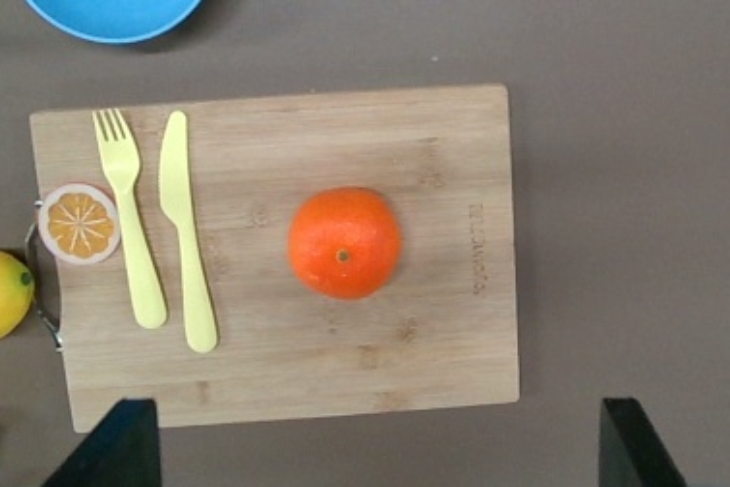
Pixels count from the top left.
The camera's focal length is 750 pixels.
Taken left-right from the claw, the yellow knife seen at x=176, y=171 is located 16.5 cm left.
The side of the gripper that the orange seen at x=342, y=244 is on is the left.
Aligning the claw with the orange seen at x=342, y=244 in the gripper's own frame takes 4.5 cm left and 3.6 cm down.
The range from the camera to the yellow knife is 51.9 cm.
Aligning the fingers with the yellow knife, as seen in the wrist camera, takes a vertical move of 0.4 cm up.
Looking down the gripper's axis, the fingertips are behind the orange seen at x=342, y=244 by 30.8 cm.
